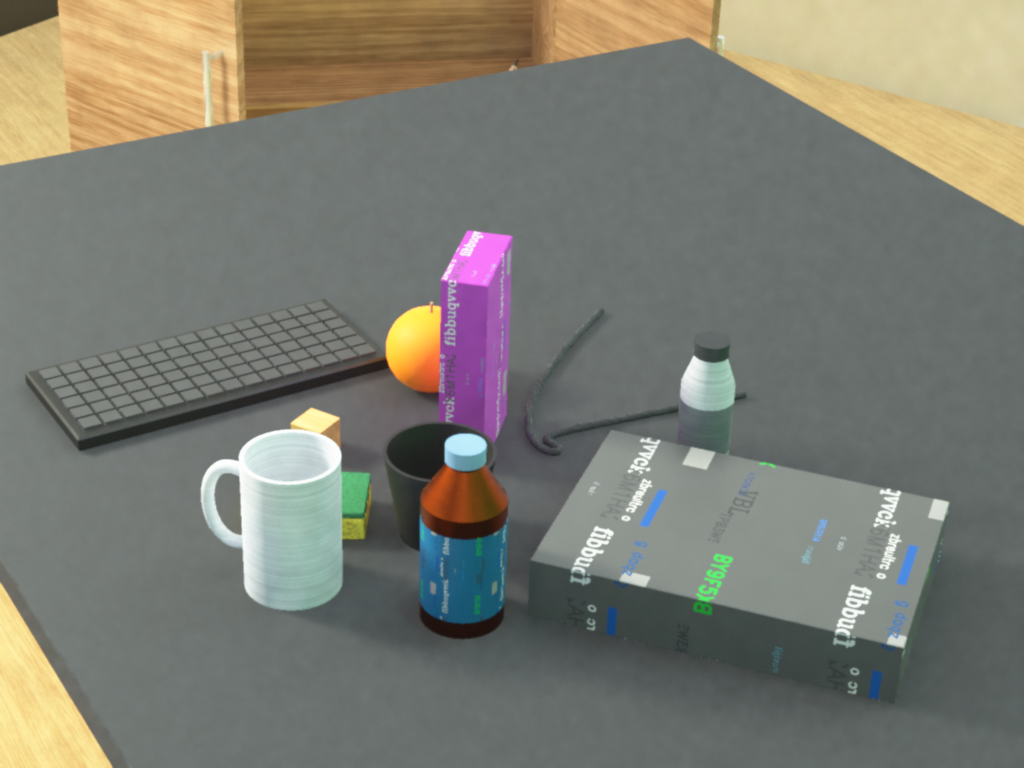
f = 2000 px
Prompt: i need the depth for the bottle at <707, 395>
Round it. Tell me briefly.
Response: The bottle at <707, 395> appears at a camera distance of 1.6 m.

Prompt: i need the depth for the box at <476, 333>
Round it. Tell me briefly.
Response: The box at <476, 333> appears at a camera distance of 1.6 m.

Prompt: i need the depth for the surface at <449, 628>
Round it. Tell me briefly.
Response: The surface at <449, 628> appears at a camera distance of 1.5 m.

Prompt: i need the depth for the surface at <714, 618>
Round it. Tell me briefly.
Response: The surface at <714, 618> appears at a camera distance of 1.5 m.

Prompt: i need the depth for the surface at <466, 466>
Round it. Tell me briefly.
Response: The surface at <466, 466> appears at a camera distance of 1.4 m.

Prompt: i need the depth for the surface at <170, 347>
Round it. Tell me briefly.
Response: The surface at <170, 347> appears at a camera distance of 1.8 m.

Prompt: depth of the surface at <95, 378>
Round it. Tell me briefly.
Response: The camera sees the surface at <95, 378> at a depth of 1.8 m.

